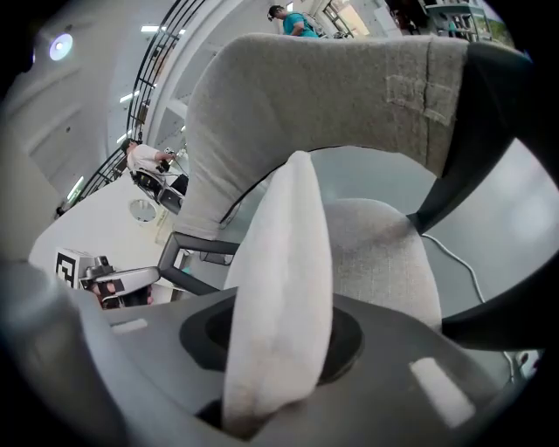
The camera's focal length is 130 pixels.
- Measure the spot at (385,193) to the spot at (189,160), straight line. [cm] Tell me briefly.
- Approximately 80.9cm.
- Give me the range from the camera to the spot at (385,193). [cm] Tell me briefly.
- About 55.0cm from the camera.
- Could you estimate how far the spot at (339,230) is from the camera, in cm? Answer in a sentence.
- That's 22.0cm.
- As seen in the photo, which lies farther from the camera: the spot at (189,160) or the spot at (384,155)? Tell me briefly.
- Looks like the spot at (384,155).
- Give an estimate of the distance between the spot at (356,154) and the spot at (339,230). [cm] Answer in a sentence.
- I'd say 83.9cm.
- The spot at (232,132) from the spot at (384,155), distance, in cm? Answer in a sentence.
- It comes to 85.4cm.
